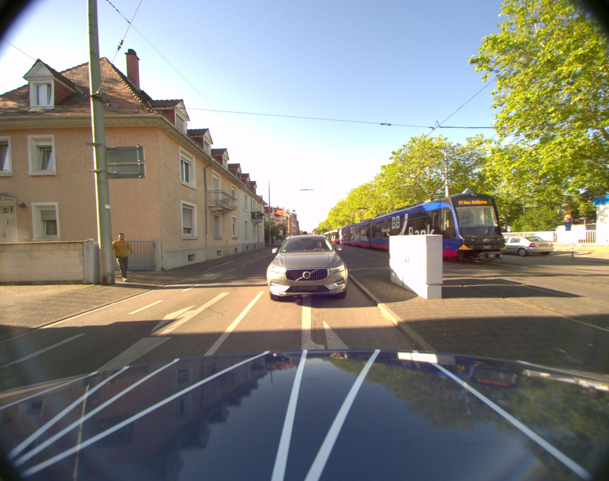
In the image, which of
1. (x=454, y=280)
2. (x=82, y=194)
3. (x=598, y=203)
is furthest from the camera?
(x=598, y=203)

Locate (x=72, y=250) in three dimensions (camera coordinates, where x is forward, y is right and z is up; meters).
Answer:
(7.14, -7.78, -0.25)

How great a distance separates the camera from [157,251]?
10388mm

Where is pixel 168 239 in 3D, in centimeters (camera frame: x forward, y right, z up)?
(1117, -719, 19)

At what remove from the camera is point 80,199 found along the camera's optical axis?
1054cm

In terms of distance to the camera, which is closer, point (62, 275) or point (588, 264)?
point (62, 275)

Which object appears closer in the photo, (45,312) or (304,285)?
(304,285)

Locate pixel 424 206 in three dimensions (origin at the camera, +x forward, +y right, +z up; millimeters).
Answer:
(12026, 6695, 2043)

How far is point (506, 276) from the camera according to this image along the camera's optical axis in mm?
7455

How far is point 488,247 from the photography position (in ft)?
29.1

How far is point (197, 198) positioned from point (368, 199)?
42.5 meters

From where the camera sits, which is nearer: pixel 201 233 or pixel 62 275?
pixel 62 275

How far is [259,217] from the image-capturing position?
2836 cm

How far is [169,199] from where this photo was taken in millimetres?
11337

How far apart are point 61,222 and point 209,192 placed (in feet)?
25.3

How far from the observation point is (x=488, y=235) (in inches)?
354

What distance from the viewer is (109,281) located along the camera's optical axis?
23.9ft

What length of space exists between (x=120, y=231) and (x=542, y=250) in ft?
83.9

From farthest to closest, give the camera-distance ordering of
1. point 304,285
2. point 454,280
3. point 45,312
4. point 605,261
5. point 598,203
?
point 598,203
point 605,261
point 454,280
point 45,312
point 304,285

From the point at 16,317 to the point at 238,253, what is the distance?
17.6 meters

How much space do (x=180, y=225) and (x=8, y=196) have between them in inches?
306

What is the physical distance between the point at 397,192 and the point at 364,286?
31789 mm

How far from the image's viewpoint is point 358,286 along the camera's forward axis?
675 centimetres
